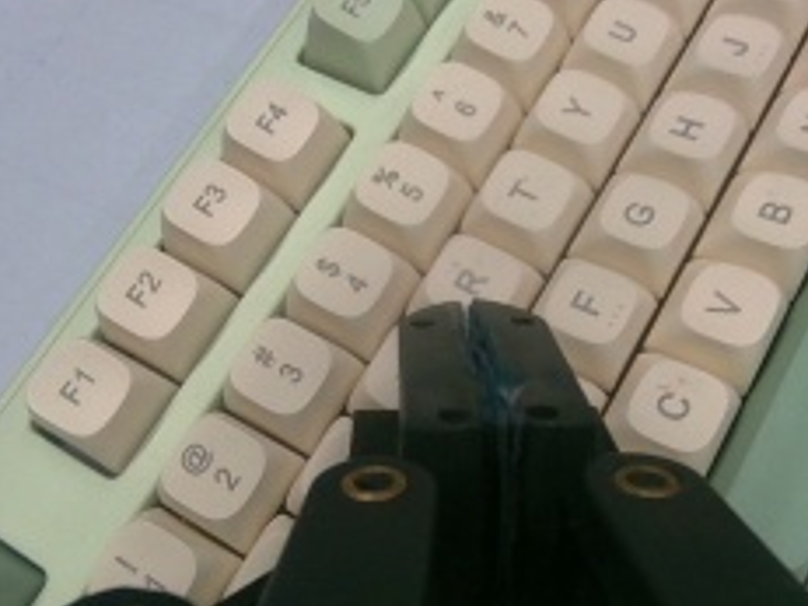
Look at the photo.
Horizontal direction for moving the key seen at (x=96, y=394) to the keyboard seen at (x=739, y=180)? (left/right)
Right
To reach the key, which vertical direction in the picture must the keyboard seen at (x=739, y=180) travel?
Down
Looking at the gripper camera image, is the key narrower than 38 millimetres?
Yes
